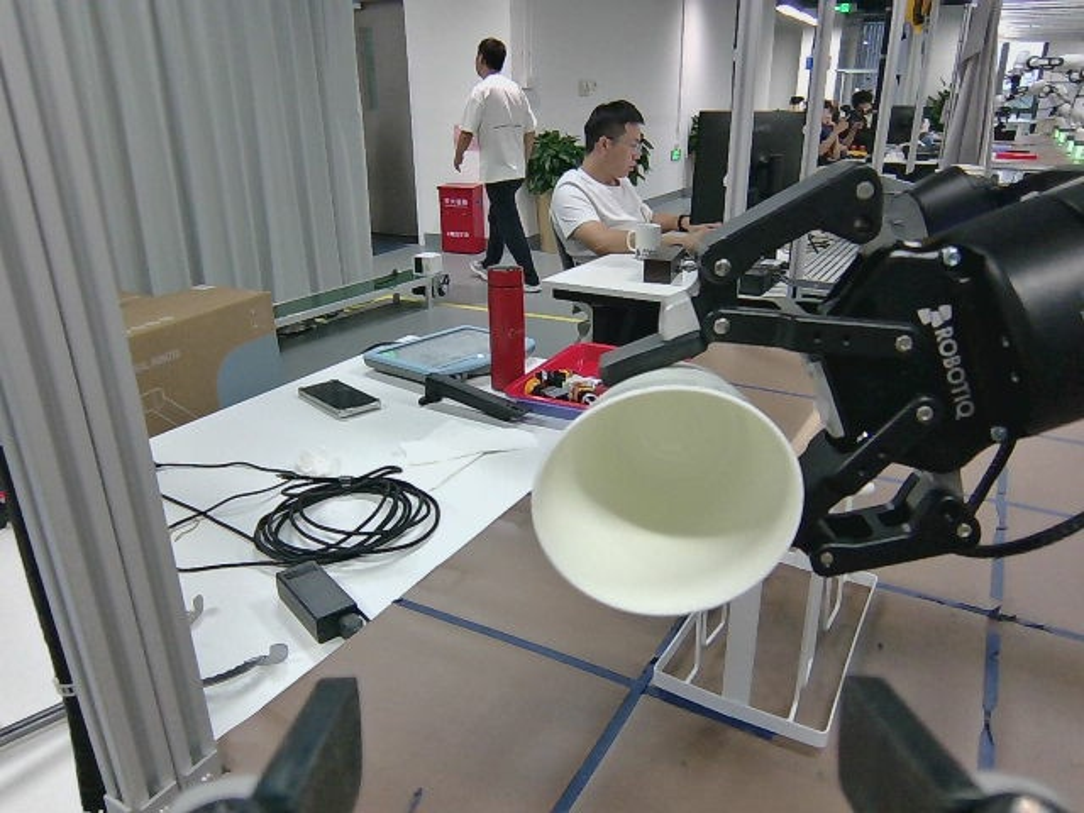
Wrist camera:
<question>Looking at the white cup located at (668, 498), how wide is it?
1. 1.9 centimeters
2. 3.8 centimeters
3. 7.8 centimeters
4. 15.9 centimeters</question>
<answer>3. 7.8 centimeters</answer>
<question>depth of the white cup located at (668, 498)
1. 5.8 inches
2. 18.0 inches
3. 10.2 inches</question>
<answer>3. 10.2 inches</answer>
